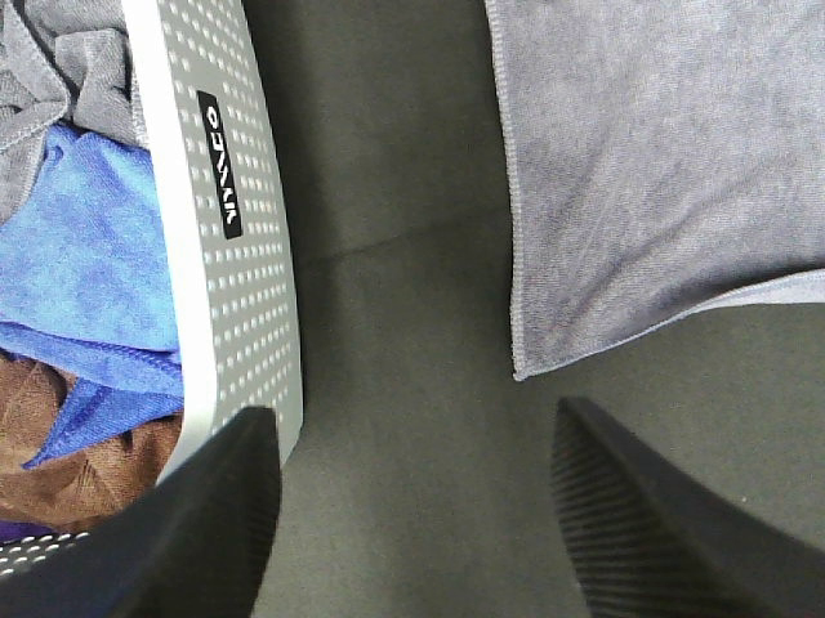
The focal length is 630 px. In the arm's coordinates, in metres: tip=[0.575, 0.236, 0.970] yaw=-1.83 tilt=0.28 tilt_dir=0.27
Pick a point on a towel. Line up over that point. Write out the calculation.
Towel: at (663, 122)
Where the gripper would land: (463, 287)
Offset right in the picture ~ 0.102 m
Offset up in the picture ~ 0.090 m
Picture right, in the arm's axes = (cos(yaw), sin(yaw)) = (cos(-1.83), sin(-1.83)) = (-0.256, -0.967)
Picture up, in the arm's axes = (-sin(yaw), cos(yaw)) = (0.967, -0.256)
Move = offset right * picture right + offset up * picture up = 0.102 * (-0.256, -0.967) + 0.090 * (0.967, -0.256) = (0.061, -0.122) m
New position = tip + move = (0.575, 0.236) + (0.061, -0.122) = (0.636, 0.114) m
Length of the move = sqrt(0.061**2 + (-0.122)**2) = 0.136 m
Lined up already (within 0.02 m)? 0.136 >= 0.02, so no
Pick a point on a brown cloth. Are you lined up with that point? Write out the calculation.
Brown cloth: at (81, 488)
Where the gripper would land: (463, 287)
Offset right in the picture ~ -0.175 m
Offset up in the picture ~ -0.093 m
Picture right, in the arm's axes = (cos(yaw), sin(yaw)) = (cos(-1.83), sin(-1.83)) = (-0.256, -0.967)
Picture up, in the arm's axes = (-sin(yaw), cos(yaw)) = (0.967, -0.256)
Move = offset right * picture right + offset up * picture up = -0.175 * (-0.256, -0.967) + (-0.093) * (0.967, -0.256) = (-0.045, 0.193) m
New position = tip + move = (0.575, 0.236) + (-0.045, 0.193) = (0.530, 0.429) m
Length of the move = sqrt((-0.045)**2 + 0.193**2) = 0.198 m
Lined up (within 0.02 m)? 0.198 >= 0.02, so no
